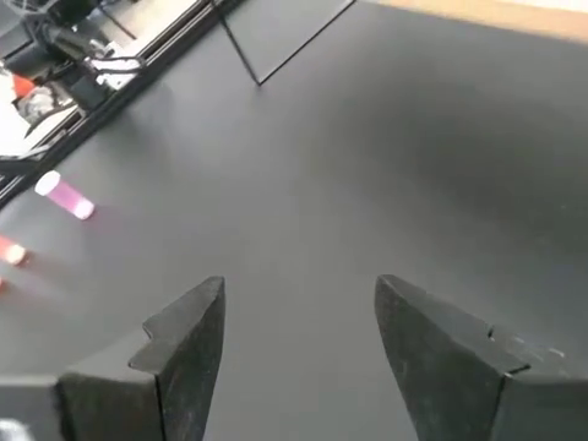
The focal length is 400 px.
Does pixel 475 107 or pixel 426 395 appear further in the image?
pixel 475 107

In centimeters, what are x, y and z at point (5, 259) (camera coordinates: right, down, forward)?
(-35.7, 4.8, 45.8)

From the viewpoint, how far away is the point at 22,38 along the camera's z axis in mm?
471

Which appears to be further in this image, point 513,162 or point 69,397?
point 513,162

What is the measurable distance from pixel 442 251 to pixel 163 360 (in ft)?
0.762

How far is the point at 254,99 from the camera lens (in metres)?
0.445

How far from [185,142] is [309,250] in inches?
9.22

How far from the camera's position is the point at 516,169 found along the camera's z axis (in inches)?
10.72

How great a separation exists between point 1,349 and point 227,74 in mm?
409

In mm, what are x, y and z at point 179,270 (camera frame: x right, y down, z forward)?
(-103, 44, 347)

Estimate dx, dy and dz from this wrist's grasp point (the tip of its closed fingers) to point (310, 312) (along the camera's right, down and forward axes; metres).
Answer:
(0.009, 0.045, 0.165)

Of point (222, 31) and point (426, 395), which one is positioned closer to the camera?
point (426, 395)

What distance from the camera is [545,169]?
0.265 meters

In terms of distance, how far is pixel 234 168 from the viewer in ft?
1.290

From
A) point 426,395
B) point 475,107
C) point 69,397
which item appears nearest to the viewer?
point 69,397

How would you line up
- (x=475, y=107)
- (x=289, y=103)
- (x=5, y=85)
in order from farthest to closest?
(x=5, y=85) → (x=289, y=103) → (x=475, y=107)

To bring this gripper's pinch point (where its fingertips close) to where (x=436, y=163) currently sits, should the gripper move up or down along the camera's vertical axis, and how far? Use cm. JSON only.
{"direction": "up", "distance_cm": 6.1}

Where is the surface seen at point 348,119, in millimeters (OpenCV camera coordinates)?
(48, -92, 365)

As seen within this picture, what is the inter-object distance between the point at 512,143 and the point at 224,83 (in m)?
0.336

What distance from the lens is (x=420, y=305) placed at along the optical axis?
0.283ft

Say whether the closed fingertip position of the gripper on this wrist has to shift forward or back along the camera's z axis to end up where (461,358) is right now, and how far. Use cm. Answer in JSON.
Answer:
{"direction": "back", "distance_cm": 4.0}

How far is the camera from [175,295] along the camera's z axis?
0.332 metres

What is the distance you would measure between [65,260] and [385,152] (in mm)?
362

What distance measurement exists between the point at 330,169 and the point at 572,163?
0.538 ft

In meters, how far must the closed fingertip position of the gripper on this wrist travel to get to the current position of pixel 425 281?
0.167

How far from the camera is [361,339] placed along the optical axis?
0.820 ft

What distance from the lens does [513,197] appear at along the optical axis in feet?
0.861
